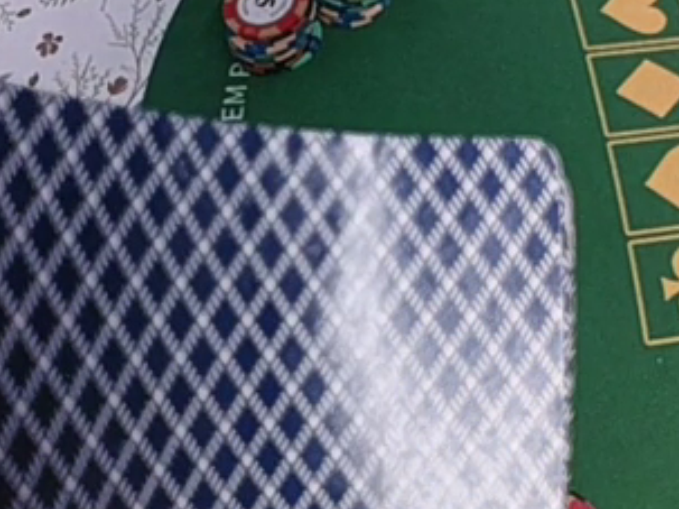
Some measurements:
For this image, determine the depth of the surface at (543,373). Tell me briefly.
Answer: That's 2.8 inches.
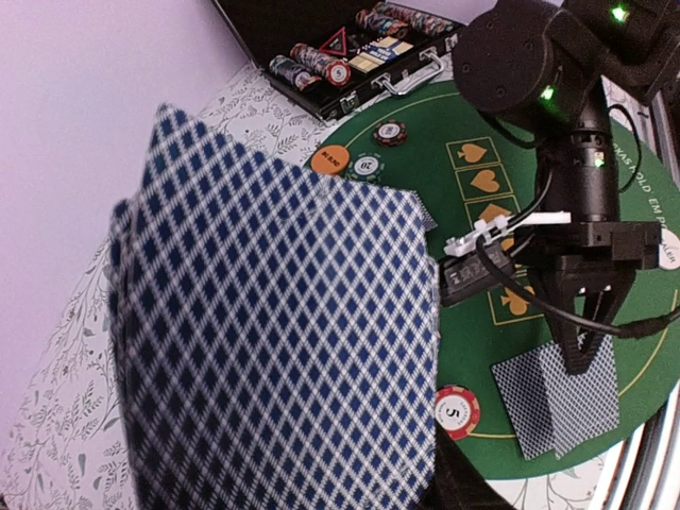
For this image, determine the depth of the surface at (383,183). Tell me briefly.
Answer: That's 15.8 inches.
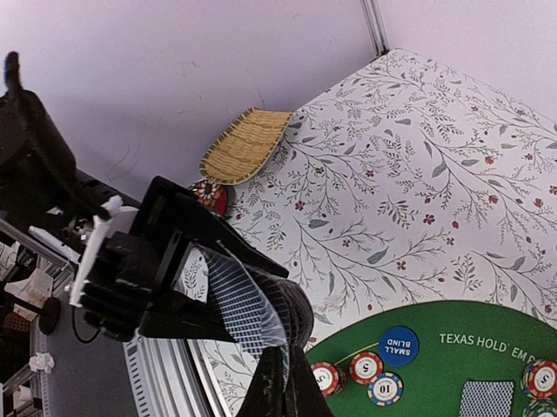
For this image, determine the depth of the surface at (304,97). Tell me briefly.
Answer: That's 27.8 inches.
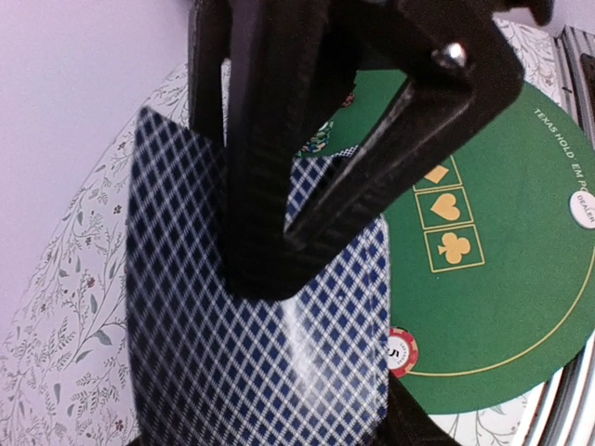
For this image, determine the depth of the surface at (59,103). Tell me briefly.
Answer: That's 15.7 inches.
